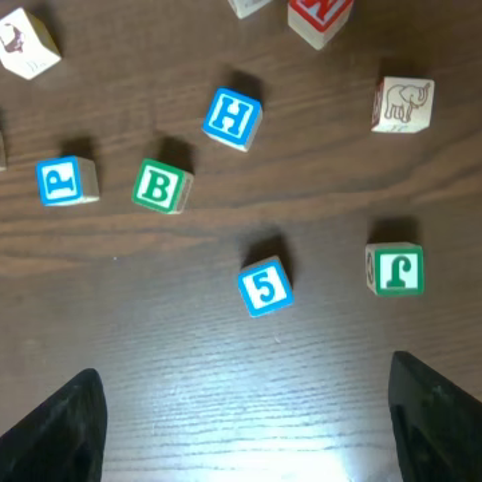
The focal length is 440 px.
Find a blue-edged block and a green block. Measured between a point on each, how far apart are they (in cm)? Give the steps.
Blue-edged block: pixel (263, 281), depth ≈ 28.5 cm
Green block: pixel (394, 260), depth ≈ 27.5 cm
Offset across the image ≈ 8.4 cm
Depth offset = 28.5 − 27.5 = 1.0 cm
Distance = √(offset across the image² + depth offset²) = √(8.4² + 1.0²) = 8.5 cm
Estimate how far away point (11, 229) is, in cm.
33.3
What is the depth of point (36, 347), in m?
0.338
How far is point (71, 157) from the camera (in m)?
0.293
